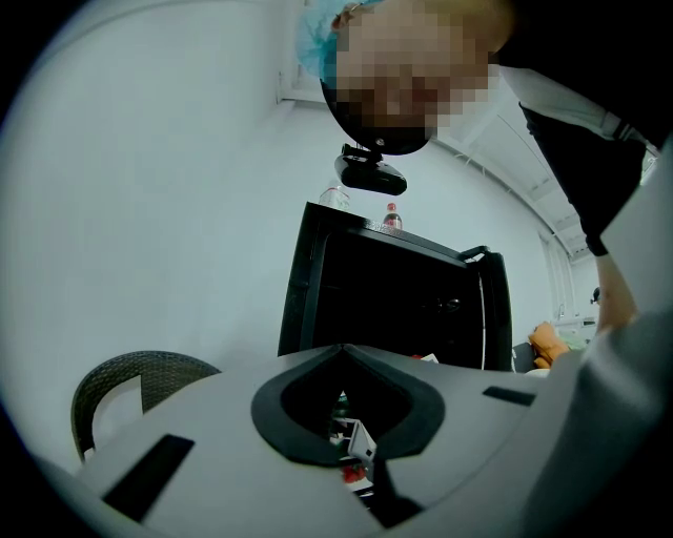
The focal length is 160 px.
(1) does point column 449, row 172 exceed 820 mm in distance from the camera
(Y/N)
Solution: Y.
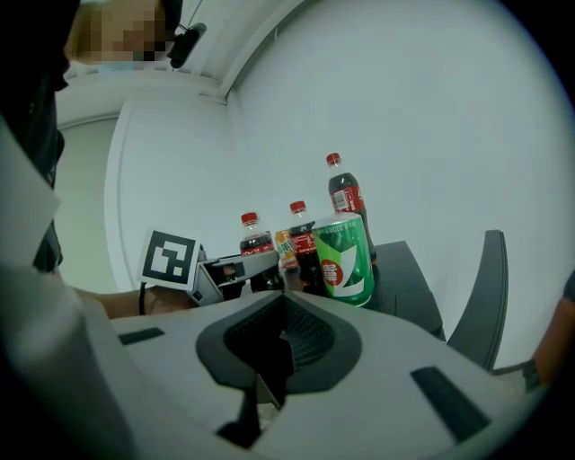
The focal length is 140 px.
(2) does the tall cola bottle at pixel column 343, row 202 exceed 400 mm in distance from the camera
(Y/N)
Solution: N.
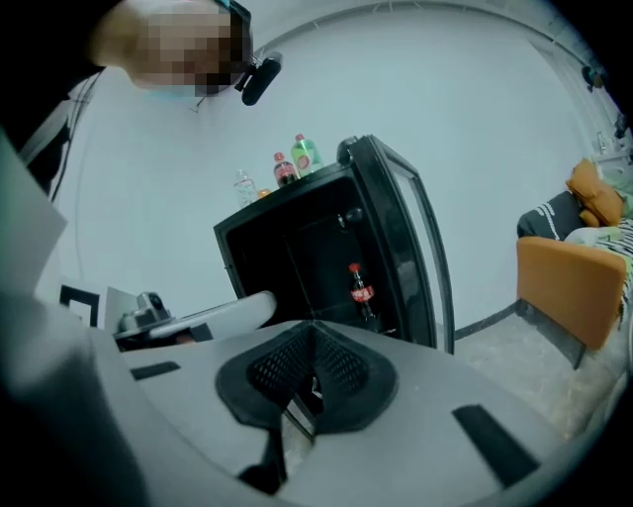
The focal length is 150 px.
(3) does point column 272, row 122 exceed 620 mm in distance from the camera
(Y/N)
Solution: Y.
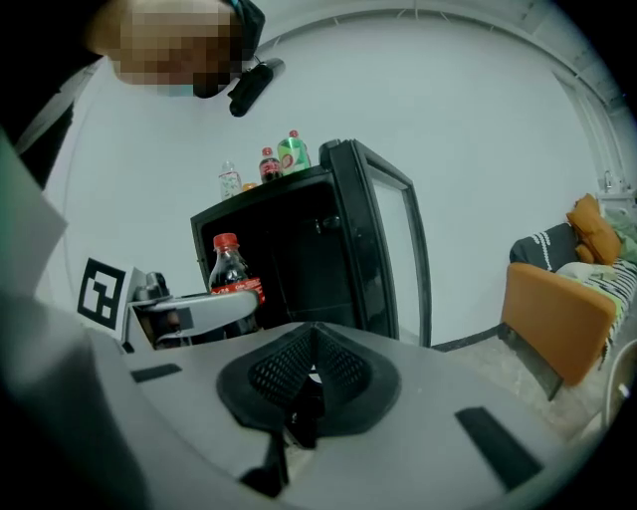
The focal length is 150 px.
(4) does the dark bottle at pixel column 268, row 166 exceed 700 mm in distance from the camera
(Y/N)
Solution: N.
